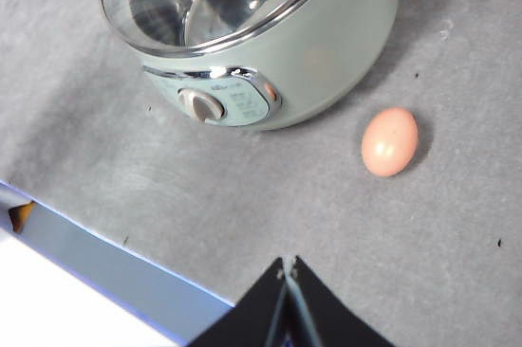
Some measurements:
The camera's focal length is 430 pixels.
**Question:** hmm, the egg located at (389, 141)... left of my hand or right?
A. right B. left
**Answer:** A. right

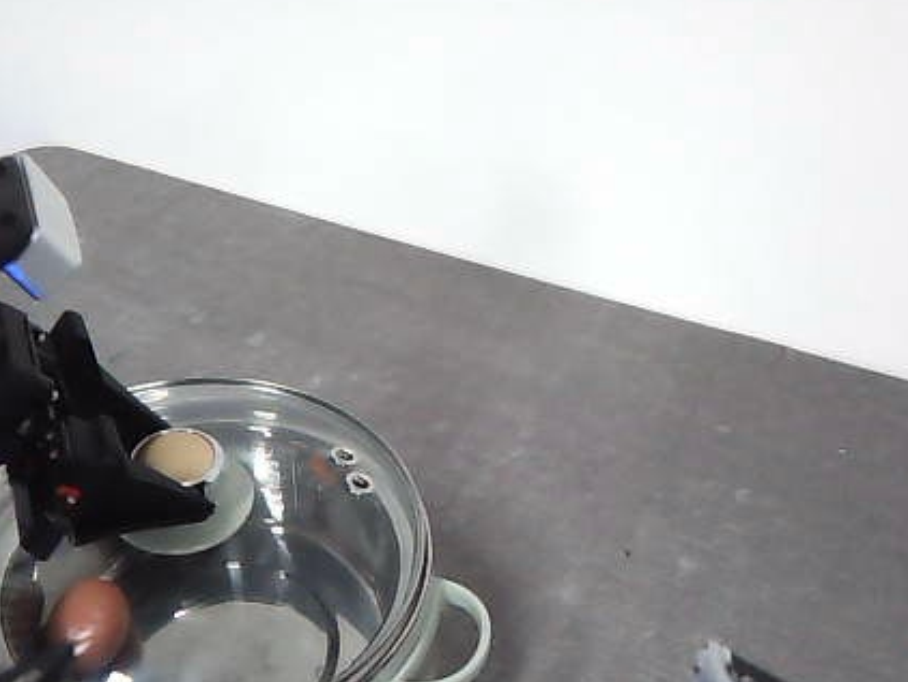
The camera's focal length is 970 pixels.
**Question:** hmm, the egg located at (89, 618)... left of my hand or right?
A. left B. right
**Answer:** A. left

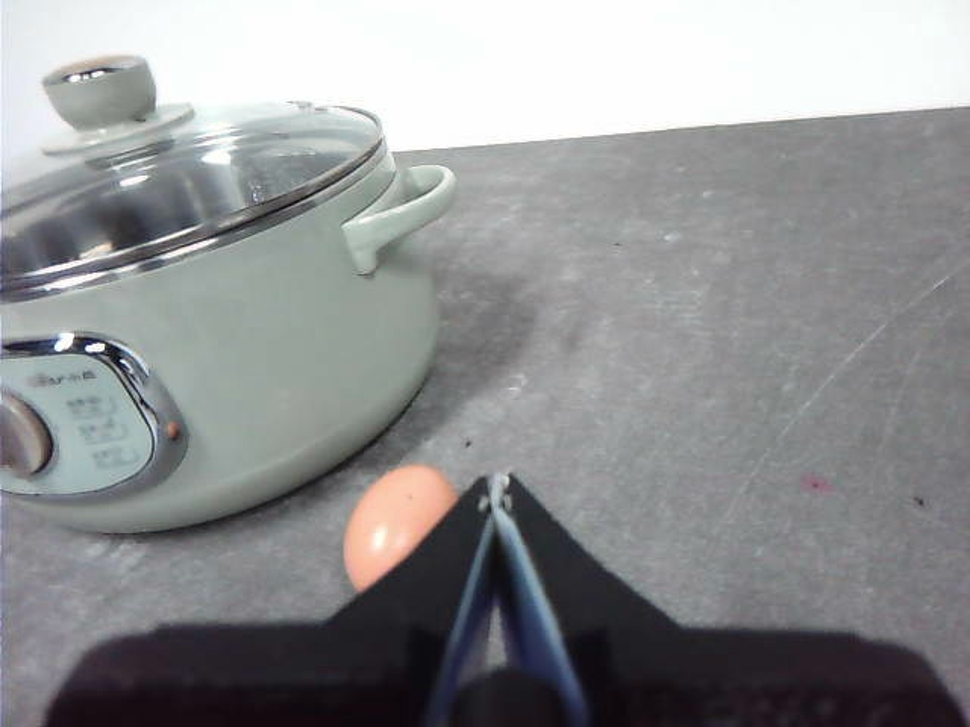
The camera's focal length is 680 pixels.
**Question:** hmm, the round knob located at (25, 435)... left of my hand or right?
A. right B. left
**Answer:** B. left

